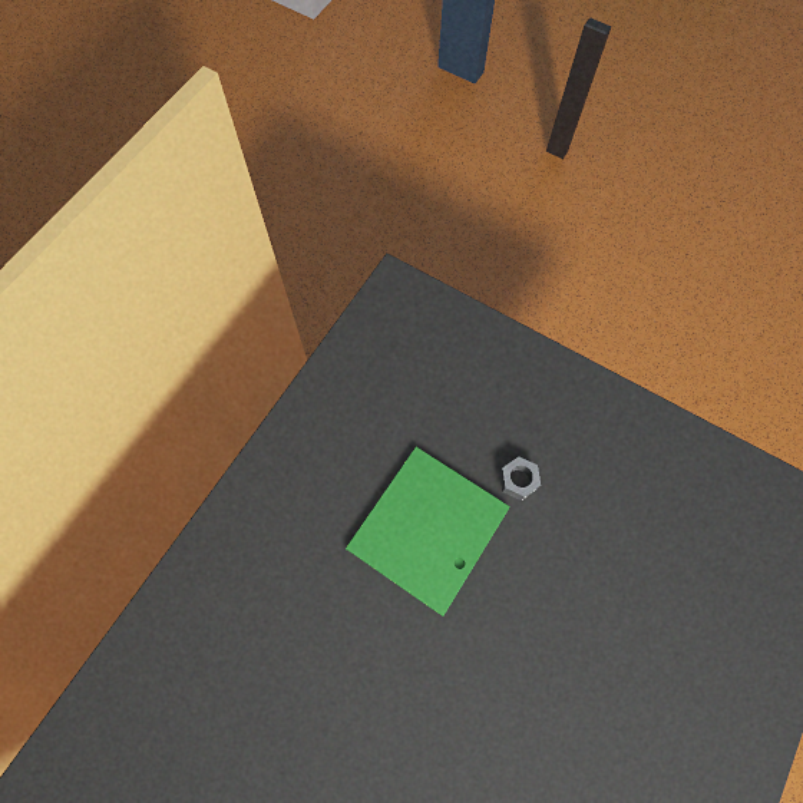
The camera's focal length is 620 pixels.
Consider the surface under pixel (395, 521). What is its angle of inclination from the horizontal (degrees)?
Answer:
0
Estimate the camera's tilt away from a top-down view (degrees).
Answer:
21
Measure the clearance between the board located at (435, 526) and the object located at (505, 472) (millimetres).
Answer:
12
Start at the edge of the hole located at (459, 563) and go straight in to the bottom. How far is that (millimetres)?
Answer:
5
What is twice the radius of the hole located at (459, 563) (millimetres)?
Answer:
12
